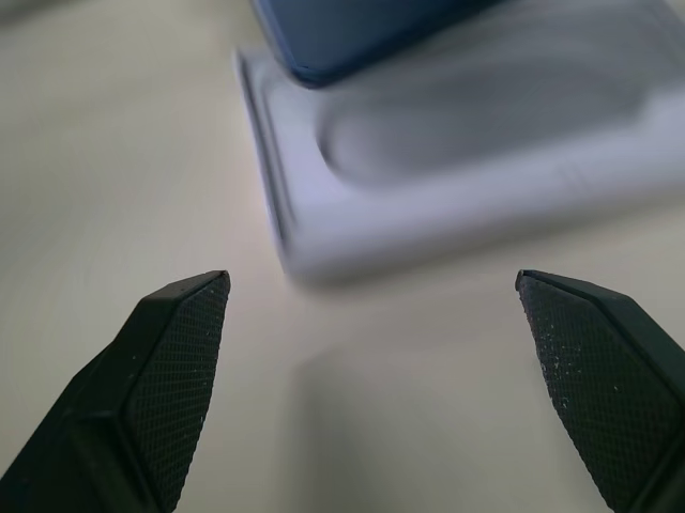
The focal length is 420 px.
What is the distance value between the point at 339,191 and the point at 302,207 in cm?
1.6

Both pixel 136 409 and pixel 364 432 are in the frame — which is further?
pixel 364 432

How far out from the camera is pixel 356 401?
130 millimetres

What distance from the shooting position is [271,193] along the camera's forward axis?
0.537 ft

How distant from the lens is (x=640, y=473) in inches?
2.43

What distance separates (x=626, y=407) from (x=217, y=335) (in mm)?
77

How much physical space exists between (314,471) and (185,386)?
2.53 inches

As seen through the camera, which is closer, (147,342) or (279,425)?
(147,342)

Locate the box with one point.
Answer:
(461, 151)

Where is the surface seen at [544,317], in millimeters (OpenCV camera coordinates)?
(45, 13, 91)

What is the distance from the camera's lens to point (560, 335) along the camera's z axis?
0.084 meters

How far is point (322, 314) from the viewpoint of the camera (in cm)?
14.3

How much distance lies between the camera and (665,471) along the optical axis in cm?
6.0

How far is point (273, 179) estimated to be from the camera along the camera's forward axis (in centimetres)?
16.6

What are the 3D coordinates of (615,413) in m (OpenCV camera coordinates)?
(0.045, 0.026, 0.068)

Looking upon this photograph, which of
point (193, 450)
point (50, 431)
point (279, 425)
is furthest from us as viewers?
point (279, 425)

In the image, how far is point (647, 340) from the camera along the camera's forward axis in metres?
0.065
